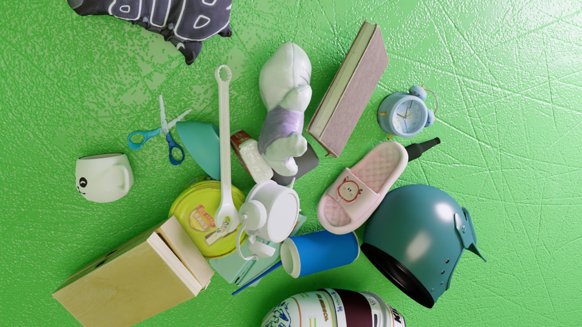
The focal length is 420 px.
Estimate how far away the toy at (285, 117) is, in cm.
68.4
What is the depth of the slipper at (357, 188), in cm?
81.2
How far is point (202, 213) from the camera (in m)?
0.71
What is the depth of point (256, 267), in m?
0.80
